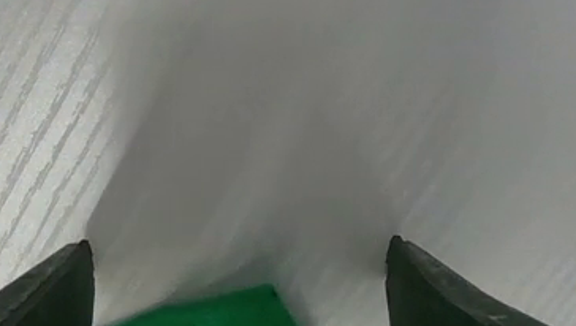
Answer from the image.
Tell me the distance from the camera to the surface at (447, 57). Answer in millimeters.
140mm
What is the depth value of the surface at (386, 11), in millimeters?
137mm
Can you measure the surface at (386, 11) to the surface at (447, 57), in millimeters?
15mm
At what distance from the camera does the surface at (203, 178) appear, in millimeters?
145mm
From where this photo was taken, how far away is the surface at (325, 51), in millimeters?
139mm
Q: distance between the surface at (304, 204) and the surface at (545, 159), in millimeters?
51mm
